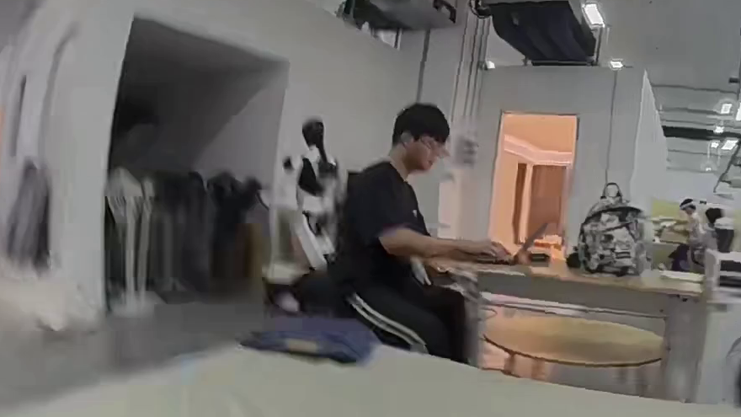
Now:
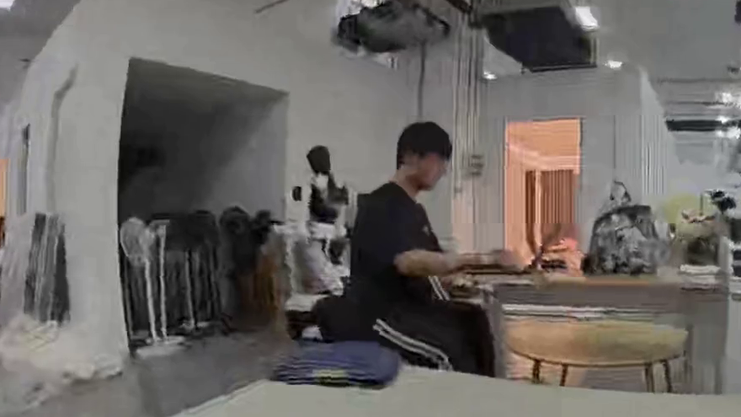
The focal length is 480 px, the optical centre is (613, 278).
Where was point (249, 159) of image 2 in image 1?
[243, 126]
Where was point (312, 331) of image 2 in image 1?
[289, 302]
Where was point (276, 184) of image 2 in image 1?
[268, 153]
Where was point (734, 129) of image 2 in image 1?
[729, 140]
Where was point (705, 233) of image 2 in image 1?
[691, 241]
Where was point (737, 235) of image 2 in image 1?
[724, 246]
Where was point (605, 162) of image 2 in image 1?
[597, 161]
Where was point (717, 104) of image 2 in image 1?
[715, 113]
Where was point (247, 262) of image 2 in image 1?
[230, 227]
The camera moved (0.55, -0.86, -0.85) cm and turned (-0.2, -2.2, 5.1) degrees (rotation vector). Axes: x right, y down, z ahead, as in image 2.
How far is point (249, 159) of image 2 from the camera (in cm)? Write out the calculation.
Match in image 1: (243, 126)
Lens distortion: too large to triangulate
Depth by eye ~ 420.5 cm
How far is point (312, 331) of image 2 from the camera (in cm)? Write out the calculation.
Match in image 1: (289, 302)
Lens distortion: too large to triangulate
Depth by eye ~ 325.9 cm
